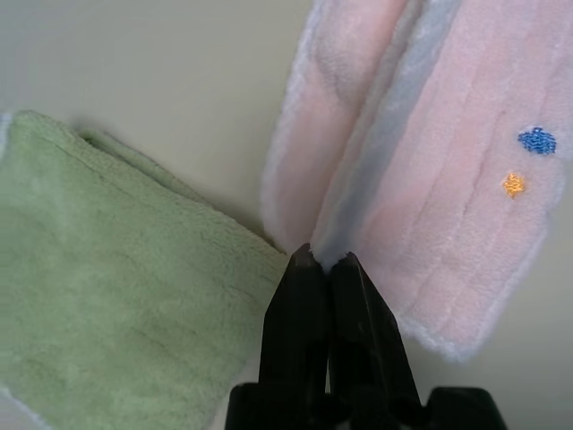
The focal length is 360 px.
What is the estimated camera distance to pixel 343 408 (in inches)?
2.42

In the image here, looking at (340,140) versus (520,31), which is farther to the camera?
(340,140)

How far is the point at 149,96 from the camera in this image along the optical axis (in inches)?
8.72

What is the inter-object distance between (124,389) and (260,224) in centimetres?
10.3

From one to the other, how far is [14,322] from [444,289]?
0.203 meters

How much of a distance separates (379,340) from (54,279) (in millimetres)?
163

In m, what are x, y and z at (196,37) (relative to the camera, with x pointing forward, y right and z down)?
(0.212, -0.054, -0.110)

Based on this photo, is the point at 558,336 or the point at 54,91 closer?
the point at 558,336

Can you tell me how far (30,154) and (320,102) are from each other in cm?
15.4

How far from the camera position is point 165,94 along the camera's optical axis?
21.8 cm

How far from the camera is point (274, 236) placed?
19.4 cm

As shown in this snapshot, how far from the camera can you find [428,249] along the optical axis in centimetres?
13.9

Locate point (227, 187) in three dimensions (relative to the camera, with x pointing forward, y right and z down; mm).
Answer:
(204, -34, -18)

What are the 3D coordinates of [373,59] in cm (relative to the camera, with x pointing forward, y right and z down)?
(17.0, 4.2, -7.7)

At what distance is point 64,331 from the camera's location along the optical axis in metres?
0.170

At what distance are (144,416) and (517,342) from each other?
177 mm

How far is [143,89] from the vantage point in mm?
223

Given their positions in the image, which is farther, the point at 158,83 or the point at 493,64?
the point at 158,83

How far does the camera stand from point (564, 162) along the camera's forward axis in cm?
13.3

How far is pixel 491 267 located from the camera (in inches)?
5.45
